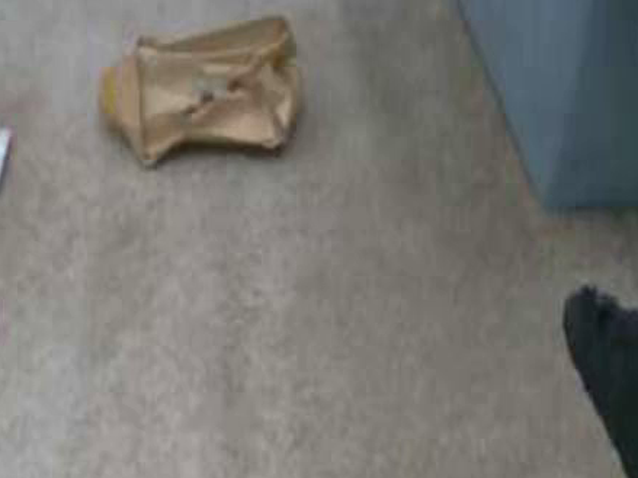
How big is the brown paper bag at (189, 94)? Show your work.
Real size ≈ 17.1 cm
Edge pixels: (102, 107), (299, 79)
Size in pixels = √((299 − 102)² + (107 − 79)²) = 199 px
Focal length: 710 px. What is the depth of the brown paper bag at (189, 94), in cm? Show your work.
Distance = focal length × real size / size in pixels = 710 × 17.1 / 199 = 61.0 cm
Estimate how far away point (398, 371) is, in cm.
47.1
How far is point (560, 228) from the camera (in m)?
0.53
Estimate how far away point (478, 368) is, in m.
0.47
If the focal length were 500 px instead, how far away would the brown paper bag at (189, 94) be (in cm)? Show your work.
Distance = focal length × real size / size in pixels = 500 × 17.1 / 199 = 43.0 cm
